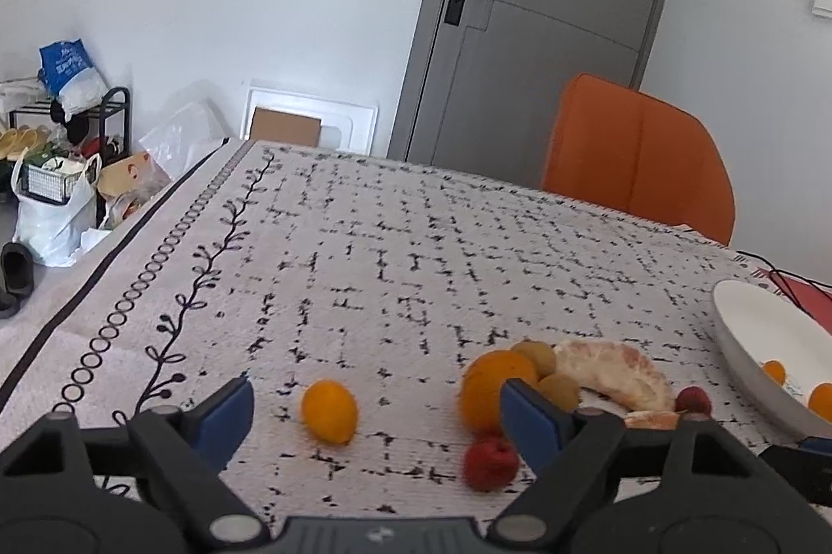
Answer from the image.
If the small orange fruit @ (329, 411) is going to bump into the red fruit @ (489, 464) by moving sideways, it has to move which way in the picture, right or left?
Right
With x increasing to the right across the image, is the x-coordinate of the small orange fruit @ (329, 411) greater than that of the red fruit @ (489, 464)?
No
